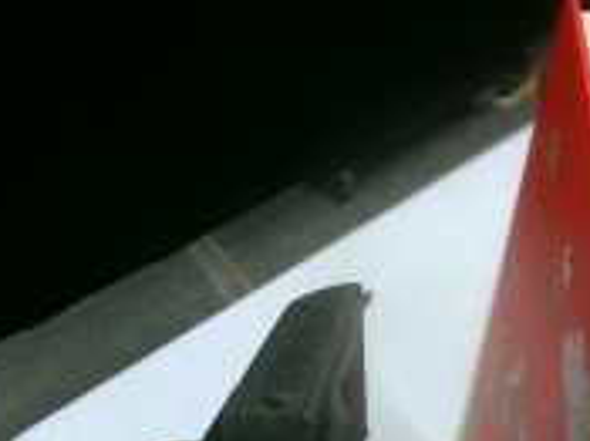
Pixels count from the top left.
Tell me the distance between the point at (264, 156) and the point at (483, 116). [meters] Number only.
0.59

distance from camera to the point at (483, 116) (meters)? Number only.
1.65

Using depth, how far is the point at (133, 291) from the point at (372, 196) (meters)? Number only.
0.52

How far is the point at (372, 196) from me, looking through this camera (meters)? Number only.
1.55

